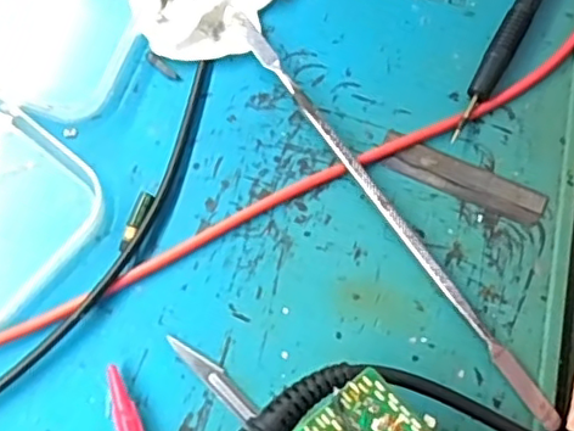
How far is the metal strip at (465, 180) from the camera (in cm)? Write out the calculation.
Opposite edges: (396, 154), (542, 218)
Real size ≈ 5.4 cm
Size in pixels = √((542 − 396)² + (218 − 154)²) = 159 px
Focal length ≈ 710 px
Depth = focal length × real size ÷ size in pixels = 710 × 5.4 ÷ 159 = 24.1 cm
